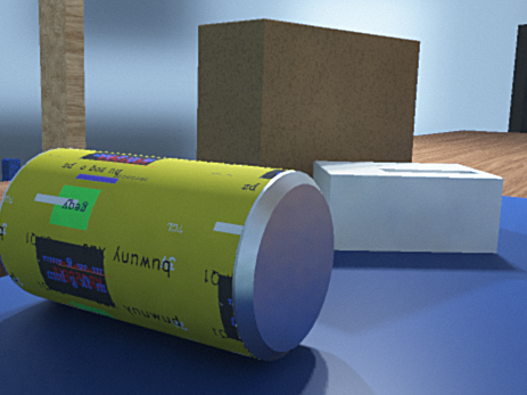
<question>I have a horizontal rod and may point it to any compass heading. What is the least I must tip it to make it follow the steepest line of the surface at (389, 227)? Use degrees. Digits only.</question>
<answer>90</answer>
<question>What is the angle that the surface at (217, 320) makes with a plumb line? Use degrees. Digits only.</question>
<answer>23</answer>
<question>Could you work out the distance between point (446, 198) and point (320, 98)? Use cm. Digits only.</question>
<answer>12.8</answer>
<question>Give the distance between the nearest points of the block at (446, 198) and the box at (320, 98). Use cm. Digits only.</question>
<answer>1.0</answer>
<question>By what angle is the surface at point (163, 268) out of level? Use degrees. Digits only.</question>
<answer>86</answer>
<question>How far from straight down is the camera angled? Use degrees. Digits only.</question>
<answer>81</answer>
